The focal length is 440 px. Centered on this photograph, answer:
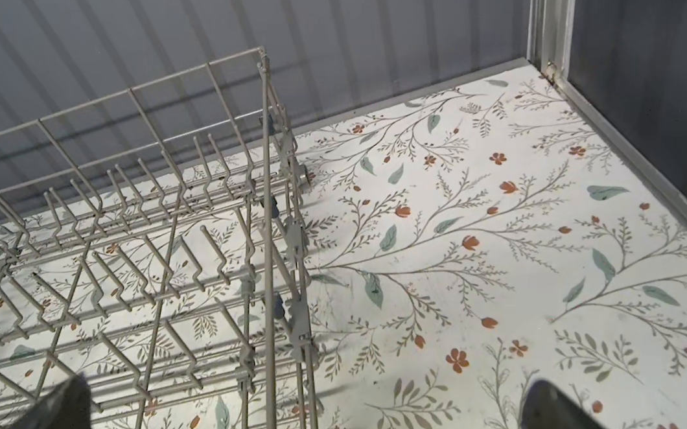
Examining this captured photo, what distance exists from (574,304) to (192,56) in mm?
479

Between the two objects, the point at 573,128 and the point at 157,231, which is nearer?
the point at 573,128

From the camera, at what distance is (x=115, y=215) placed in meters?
0.572

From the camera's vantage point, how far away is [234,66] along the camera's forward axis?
1.788 ft

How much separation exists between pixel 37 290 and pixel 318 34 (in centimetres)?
45.8

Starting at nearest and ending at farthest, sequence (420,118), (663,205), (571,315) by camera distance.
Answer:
1. (571,315)
2. (663,205)
3. (420,118)

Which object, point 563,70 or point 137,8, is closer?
point 137,8

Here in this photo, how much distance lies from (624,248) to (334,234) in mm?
254

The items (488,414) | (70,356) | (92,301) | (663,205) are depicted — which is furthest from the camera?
(92,301)

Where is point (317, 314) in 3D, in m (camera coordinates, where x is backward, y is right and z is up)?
(-0.413, -0.027, -0.083)

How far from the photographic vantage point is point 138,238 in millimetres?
524

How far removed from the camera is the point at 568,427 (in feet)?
0.297

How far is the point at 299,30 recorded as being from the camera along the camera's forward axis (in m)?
0.525

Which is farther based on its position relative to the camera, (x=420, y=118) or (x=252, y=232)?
(x=420, y=118)

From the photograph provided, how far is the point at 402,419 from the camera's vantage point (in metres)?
0.346

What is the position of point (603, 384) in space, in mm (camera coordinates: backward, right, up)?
(-334, 177, -106)

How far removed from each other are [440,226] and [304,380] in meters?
0.184

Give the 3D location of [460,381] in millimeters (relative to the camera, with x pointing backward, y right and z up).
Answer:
(-354, 85, -114)

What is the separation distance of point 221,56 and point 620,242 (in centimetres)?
46.3

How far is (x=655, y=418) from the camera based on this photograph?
0.317m

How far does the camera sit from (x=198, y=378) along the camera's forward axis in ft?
1.192

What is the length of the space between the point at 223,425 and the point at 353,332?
0.126 metres

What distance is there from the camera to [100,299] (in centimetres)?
48.6
